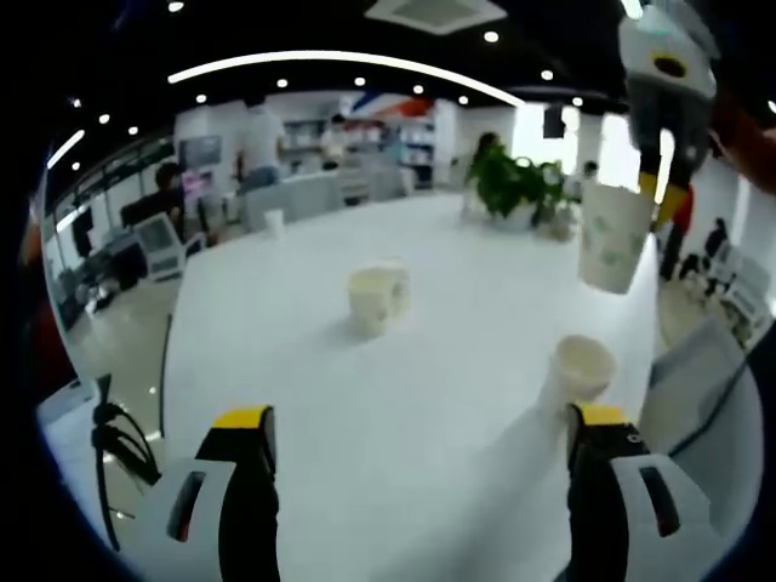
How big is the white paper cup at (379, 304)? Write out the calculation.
Real size ≈ 9.8 cm
Edge pixels: (375, 266), (383, 330)
Apparent size = √((383 - 375)² + (330 - 266)²) = 64 px
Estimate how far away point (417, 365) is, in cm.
33.9
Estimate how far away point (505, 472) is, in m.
0.21
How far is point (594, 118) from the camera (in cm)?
313.2
